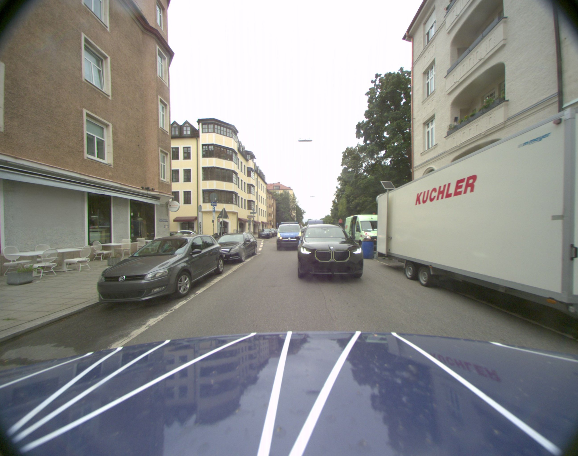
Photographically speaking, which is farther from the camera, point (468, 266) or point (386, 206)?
point (386, 206)

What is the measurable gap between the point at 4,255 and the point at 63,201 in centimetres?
254

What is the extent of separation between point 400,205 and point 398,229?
2.43 ft

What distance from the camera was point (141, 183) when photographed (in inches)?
480

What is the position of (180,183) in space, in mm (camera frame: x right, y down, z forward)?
(-15743, -6710, 29013)

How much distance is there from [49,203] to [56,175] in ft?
3.67

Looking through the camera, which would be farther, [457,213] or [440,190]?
[440,190]

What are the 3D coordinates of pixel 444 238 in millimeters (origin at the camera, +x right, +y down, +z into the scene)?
(3364, 184, 4437)

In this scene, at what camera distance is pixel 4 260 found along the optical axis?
6.46m

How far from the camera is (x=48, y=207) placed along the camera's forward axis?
759 centimetres

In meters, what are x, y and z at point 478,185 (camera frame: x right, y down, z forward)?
(3.31, -0.78, 3.57)

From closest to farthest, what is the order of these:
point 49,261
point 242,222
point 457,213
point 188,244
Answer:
point 457,213, point 188,244, point 49,261, point 242,222

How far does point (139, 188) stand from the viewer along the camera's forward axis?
12.0m

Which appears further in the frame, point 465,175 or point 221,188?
point 221,188

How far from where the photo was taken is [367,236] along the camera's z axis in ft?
41.7

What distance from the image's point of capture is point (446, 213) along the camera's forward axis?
4.37m

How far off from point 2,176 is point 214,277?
712cm

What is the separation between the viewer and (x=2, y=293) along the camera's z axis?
5292mm

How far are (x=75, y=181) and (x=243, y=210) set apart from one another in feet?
90.4

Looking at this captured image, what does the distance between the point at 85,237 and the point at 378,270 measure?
12555mm

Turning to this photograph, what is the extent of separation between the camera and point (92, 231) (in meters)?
9.88

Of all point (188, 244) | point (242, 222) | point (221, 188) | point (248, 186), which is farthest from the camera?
point (248, 186)

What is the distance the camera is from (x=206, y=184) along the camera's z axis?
28361 millimetres
